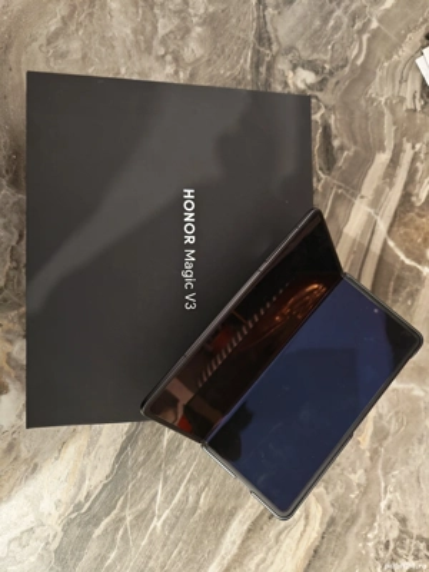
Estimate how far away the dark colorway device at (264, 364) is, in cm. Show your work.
Edges: (321, 212), (147, 417)
True size parallel to the image plane: about 17.9 cm
Size in pixels = sqrt((321 - 147)^2 + (417 - 212)^2) = 269 px
Focal length: about 380 px
Distance = focal length * true size / size in pixels = 380 * 17.9 / 269 = 25.3 cm
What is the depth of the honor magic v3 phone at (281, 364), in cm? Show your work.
Edges: (319, 210), (143, 415)
True size parallel to the image plane: about 18.0 cm
Size in pixels = sqrt((319 - 143)^2 + (415 - 210)^2) = 270 px
Distance = focal length * true size / size in pixels = 380 * 18.0 / 270 = 25.3 cm
